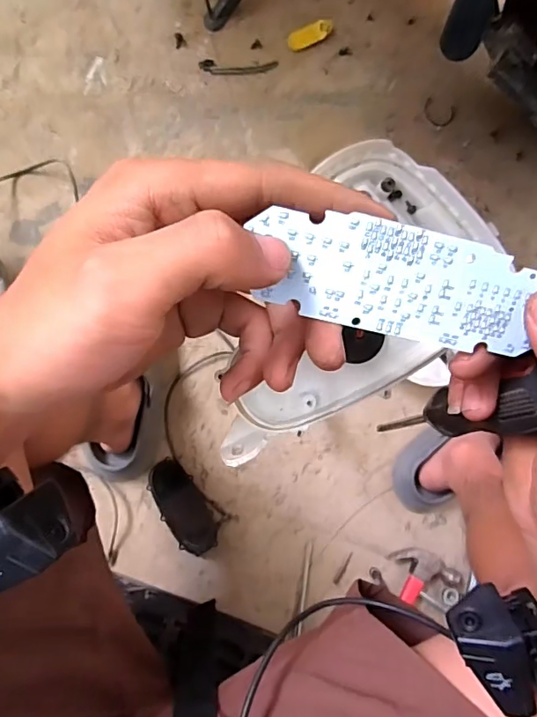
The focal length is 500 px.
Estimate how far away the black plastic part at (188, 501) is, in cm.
67.0
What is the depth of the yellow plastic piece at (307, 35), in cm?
77.5
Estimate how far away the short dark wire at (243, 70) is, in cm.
75.8
